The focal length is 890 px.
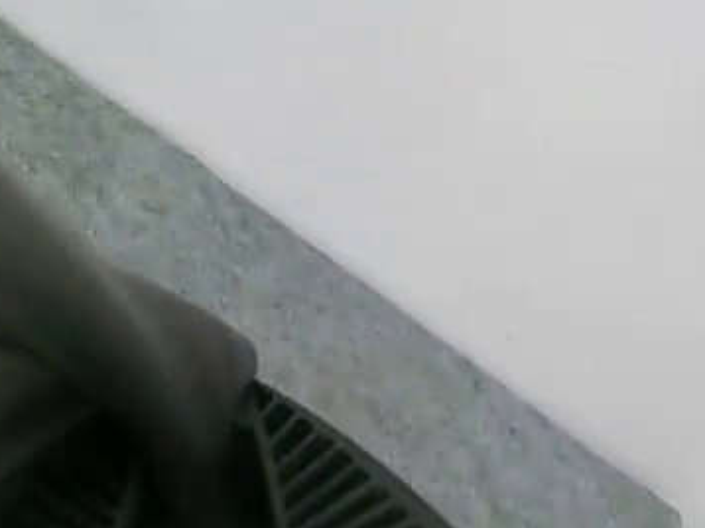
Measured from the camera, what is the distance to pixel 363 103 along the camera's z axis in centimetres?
39.4

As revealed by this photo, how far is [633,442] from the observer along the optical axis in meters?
0.56

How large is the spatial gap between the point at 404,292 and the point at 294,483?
0.37m

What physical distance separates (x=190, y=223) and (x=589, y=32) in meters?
0.19

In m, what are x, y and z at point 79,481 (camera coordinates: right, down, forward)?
(-0.033, 0.026, 0.105)

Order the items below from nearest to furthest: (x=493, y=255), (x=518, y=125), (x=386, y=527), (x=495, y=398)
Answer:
1. (x=386, y=527)
2. (x=518, y=125)
3. (x=493, y=255)
4. (x=495, y=398)

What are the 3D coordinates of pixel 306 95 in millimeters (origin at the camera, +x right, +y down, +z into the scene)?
(-21, -75, 393)

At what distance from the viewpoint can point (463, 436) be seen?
475 mm

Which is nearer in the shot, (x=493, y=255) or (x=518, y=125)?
(x=518, y=125)

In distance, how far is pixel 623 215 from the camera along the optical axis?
1.400ft

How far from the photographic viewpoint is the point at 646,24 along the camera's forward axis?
351 millimetres

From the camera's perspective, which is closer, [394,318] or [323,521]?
[323,521]

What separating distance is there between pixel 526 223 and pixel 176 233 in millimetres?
168

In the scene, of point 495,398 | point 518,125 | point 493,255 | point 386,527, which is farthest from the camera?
point 495,398

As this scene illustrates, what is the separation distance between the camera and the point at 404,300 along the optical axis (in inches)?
18.93

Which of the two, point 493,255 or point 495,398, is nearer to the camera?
point 493,255

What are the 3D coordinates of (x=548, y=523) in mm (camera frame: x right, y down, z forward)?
(105, 140, 496)

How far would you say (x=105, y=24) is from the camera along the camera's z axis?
376mm

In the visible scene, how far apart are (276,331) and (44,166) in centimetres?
12.8

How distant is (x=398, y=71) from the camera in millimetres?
380

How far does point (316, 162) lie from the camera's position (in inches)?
16.55

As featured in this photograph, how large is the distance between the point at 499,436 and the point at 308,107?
0.22m

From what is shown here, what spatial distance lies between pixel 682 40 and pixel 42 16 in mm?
262
